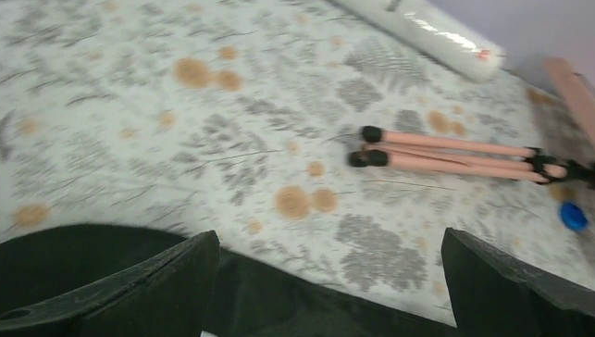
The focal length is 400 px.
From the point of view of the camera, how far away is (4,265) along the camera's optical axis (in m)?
0.310

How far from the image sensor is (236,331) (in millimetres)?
341

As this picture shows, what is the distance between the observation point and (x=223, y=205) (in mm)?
412

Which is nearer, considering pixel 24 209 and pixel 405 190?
pixel 24 209

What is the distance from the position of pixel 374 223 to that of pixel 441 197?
0.416 ft

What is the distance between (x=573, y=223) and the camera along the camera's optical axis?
0.622 m

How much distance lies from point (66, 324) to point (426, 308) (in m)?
0.454

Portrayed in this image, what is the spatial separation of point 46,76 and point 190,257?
35.5cm

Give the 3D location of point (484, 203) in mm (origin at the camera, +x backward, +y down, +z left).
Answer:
(-566, 51, -279)

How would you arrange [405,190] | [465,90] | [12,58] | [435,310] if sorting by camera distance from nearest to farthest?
[12,58] → [435,310] → [405,190] → [465,90]

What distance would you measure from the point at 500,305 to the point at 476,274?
0.019 metres

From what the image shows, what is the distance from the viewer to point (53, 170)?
14.40 inches

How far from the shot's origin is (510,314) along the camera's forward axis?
3.53 inches

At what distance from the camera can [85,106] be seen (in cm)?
40.0

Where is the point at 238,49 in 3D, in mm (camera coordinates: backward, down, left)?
(-498, -143, 70)

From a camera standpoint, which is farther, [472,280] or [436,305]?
[436,305]

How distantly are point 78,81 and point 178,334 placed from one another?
0.363 m

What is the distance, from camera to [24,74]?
39.0 centimetres

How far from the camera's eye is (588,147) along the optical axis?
0.750 meters

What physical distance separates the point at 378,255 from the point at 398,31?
352 millimetres

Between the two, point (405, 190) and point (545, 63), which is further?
point (545, 63)

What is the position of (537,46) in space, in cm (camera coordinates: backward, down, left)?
(-70.0, -22.5, -44.2)

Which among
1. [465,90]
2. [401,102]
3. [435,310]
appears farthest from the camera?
[465,90]
